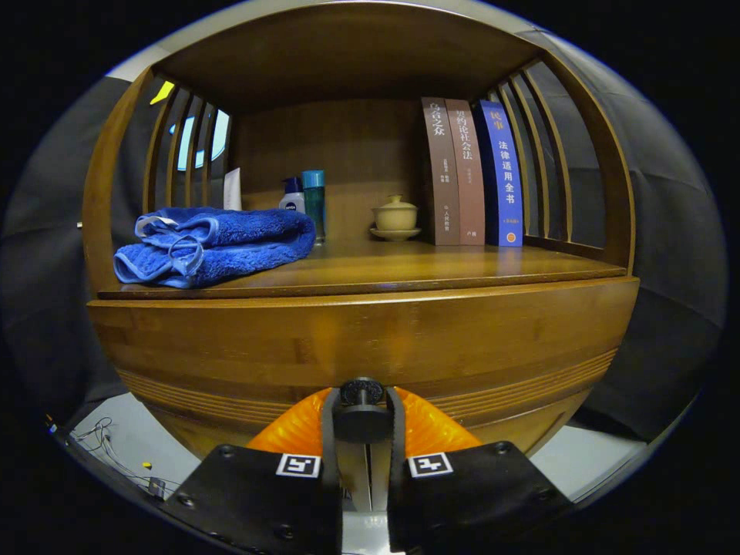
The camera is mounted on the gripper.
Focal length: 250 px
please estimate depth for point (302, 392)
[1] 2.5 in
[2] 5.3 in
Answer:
[2]
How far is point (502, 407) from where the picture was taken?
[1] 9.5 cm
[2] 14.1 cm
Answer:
[2]
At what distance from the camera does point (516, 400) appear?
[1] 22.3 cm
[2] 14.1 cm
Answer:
[2]
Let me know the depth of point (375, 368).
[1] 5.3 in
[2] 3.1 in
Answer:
[1]
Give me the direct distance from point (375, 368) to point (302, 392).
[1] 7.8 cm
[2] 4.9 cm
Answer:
[2]
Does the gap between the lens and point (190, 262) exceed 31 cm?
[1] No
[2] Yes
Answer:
[1]
